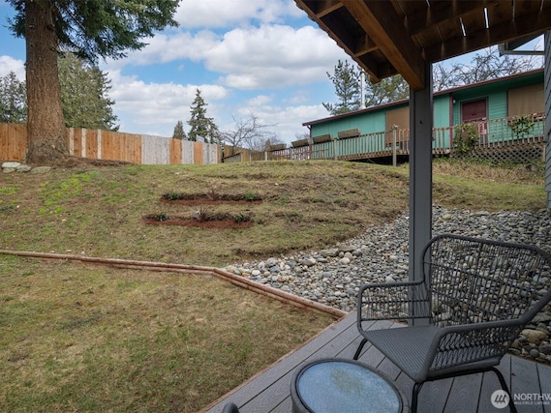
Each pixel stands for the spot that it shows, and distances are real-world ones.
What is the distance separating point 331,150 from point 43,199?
9.50m

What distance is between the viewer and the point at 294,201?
21.0 ft

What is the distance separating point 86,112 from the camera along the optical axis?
812 inches

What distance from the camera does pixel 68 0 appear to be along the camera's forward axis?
7.38 meters

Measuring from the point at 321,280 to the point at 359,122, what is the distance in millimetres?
12530

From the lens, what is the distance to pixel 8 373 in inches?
76.3

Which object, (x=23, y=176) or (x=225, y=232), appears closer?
(x=225, y=232)

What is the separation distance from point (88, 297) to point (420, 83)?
12.2ft

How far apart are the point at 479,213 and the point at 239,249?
4.61 metres

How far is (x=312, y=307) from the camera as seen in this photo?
2.95 m

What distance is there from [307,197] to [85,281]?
437 centimetres

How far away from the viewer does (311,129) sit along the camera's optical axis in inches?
666

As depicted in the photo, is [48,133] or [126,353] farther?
[48,133]

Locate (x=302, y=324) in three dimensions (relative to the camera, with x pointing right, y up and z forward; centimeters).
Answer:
(24, -106, 268)

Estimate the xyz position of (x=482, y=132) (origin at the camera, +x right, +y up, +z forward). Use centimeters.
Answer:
(697, 251, 1018)

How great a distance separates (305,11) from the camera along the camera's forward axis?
1552 mm

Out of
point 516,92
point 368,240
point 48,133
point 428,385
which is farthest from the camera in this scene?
point 516,92

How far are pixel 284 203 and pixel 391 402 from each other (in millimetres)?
5392

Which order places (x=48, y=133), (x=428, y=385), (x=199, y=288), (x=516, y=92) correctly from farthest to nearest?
(x=516, y=92), (x=48, y=133), (x=199, y=288), (x=428, y=385)

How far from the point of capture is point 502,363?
1895 mm

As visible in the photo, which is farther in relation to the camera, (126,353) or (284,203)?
(284,203)

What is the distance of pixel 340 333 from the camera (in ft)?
7.55

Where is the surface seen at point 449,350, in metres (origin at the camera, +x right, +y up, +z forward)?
(0.77, -0.64, 1.34)
